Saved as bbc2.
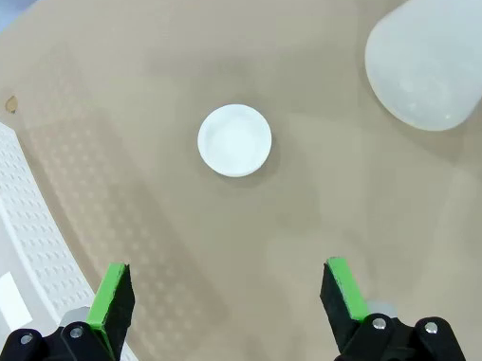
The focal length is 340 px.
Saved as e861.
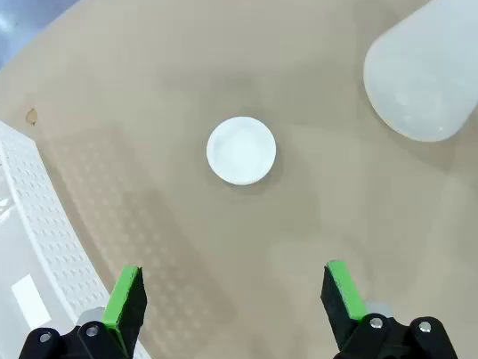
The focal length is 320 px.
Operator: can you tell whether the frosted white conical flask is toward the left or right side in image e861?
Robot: Right.
